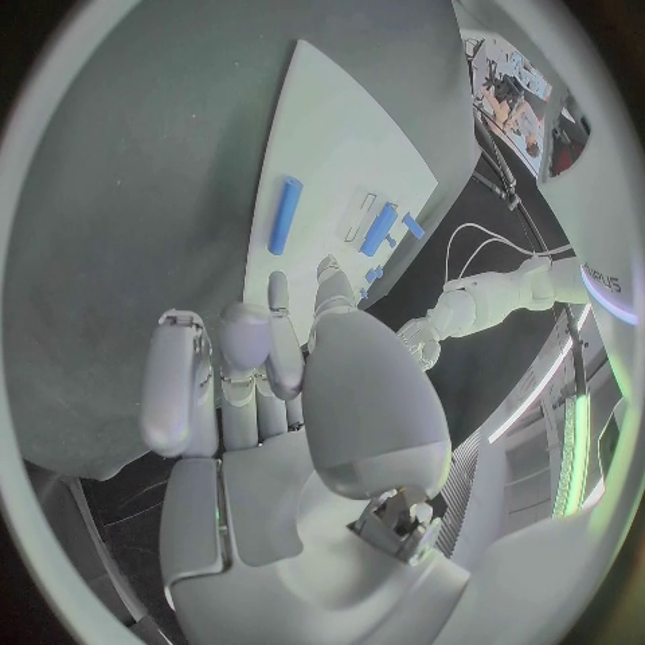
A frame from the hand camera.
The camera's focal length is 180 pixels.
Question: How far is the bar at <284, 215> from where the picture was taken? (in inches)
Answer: About 4.6 in.

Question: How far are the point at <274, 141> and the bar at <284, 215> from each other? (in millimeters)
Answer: ~41 mm

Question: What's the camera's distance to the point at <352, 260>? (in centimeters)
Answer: It's about 28.5 cm away.

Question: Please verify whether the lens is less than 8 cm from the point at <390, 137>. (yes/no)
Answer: No

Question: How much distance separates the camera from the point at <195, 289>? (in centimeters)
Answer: The point at <195, 289> sits about 12.6 cm away.

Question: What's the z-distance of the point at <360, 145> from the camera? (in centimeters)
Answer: I'd say 13.1 cm.

